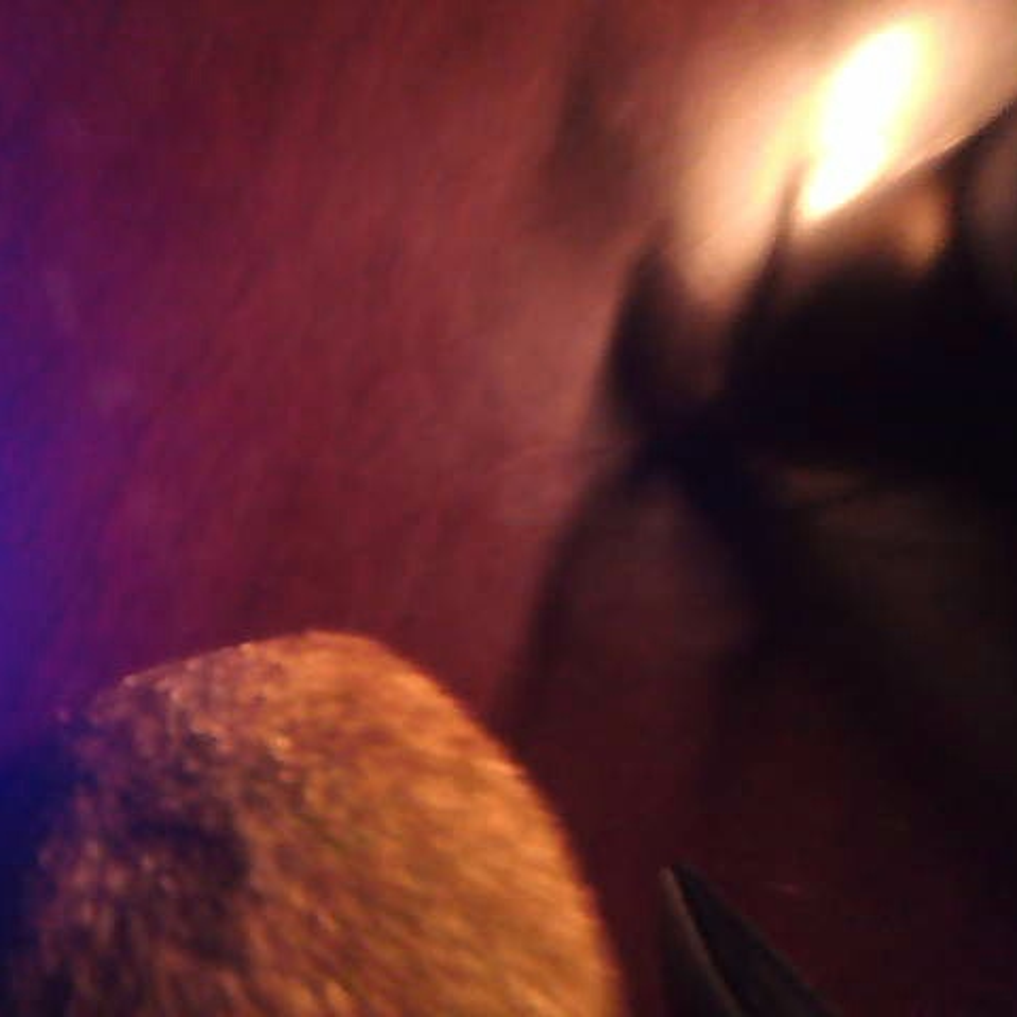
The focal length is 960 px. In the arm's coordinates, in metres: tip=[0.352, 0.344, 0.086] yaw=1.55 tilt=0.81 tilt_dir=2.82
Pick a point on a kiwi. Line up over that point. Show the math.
Kiwi: at (306, 837)
Where the gripper would land: (290, 880)
Gap right in the image ≈ 0.002 m
Gap up in the image ≈ 0.004 m
Image right, in the arm's axes = (cos(yaw), sin(yaw)) = (cos(1.55), sin(1.55)) = (0.021, 1.000)
Image up, in the arm's axes = (-sin(yaw), cos(yaw)) = (-1.000, 0.021)
Move = gap right × image right + gap up × image up = 0.002 × (0.021, 1.000) + 0.004 × (-1.000, 0.021) = (-0.004, 0.002) m
New position = tip + move = (0.352, 0.344) + (-0.004, 0.002) = (0.348, 0.346) m
Distance to move = √((-0.004)² + 0.002²) = 0.004 m
Already lined up (within 0.02 m)? 0.004 < 0.02, so yes
